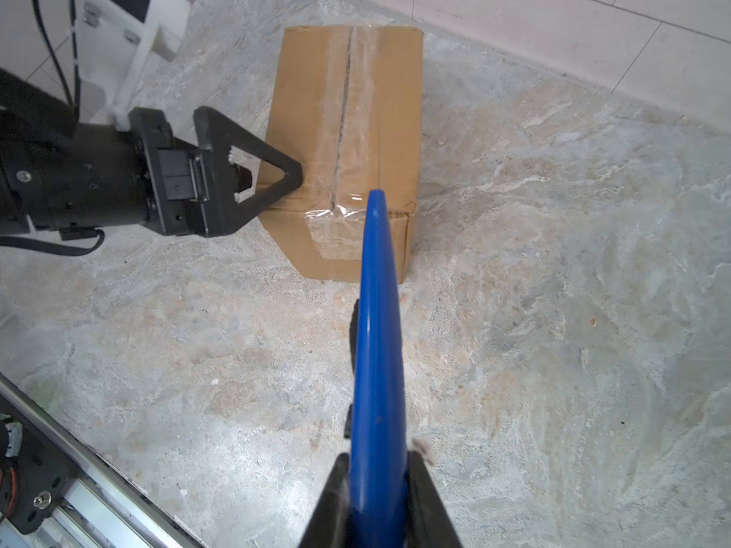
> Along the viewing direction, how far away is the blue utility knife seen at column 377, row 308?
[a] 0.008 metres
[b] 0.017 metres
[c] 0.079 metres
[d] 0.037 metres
c
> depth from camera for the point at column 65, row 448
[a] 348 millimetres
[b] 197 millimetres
a
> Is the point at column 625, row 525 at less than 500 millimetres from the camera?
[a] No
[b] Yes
b
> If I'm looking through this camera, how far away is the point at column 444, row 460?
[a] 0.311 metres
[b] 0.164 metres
a
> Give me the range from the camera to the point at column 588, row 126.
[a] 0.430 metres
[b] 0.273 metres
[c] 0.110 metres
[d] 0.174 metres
a
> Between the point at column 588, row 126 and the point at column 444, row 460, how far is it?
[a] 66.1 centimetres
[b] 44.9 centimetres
b
